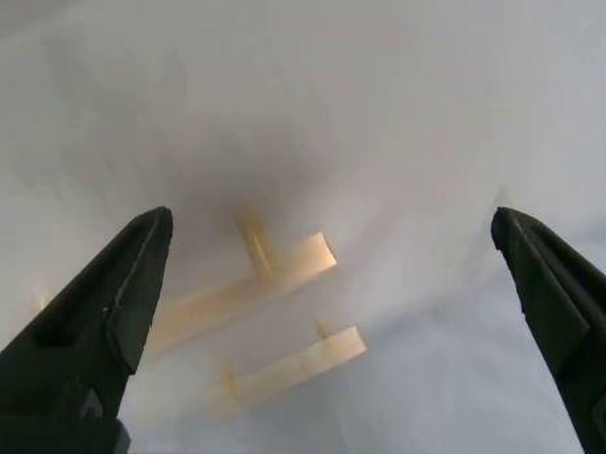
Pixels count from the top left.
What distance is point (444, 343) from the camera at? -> 0.590 meters.
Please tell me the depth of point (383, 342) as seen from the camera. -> 0.607 meters.
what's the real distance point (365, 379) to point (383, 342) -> 0.057 meters.
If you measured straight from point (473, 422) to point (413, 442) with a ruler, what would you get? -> 0.080 meters.
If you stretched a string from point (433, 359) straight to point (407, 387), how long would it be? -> 0.052 meters.
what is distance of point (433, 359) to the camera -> 0.586 meters.
